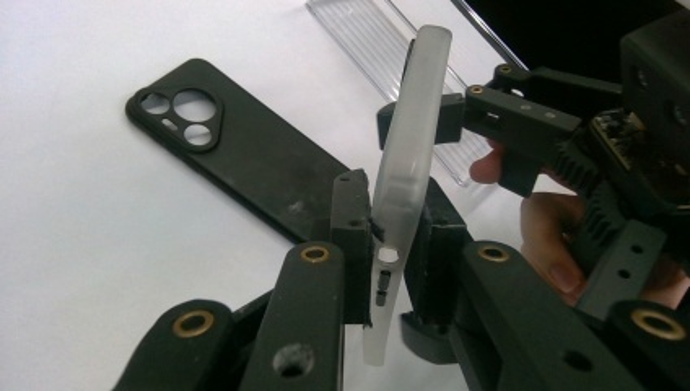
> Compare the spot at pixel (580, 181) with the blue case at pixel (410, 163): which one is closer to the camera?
The blue case at pixel (410, 163).
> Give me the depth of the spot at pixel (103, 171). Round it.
Approximately 22 centimetres.
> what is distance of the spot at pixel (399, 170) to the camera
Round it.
Approximately 8 centimetres.
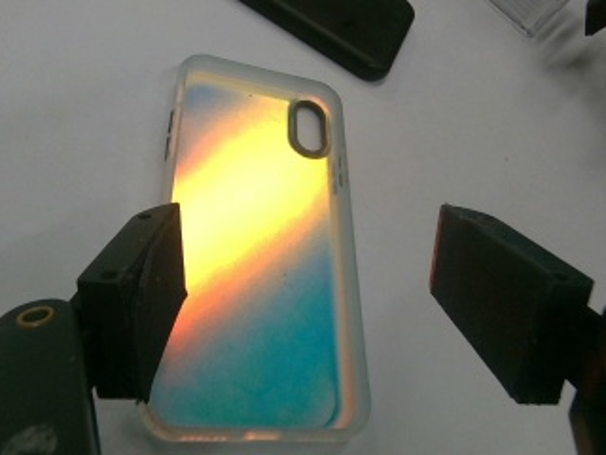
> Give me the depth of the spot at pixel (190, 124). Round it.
Approximately 17 centimetres.
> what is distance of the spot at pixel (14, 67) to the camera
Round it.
Approximately 15 centimetres.
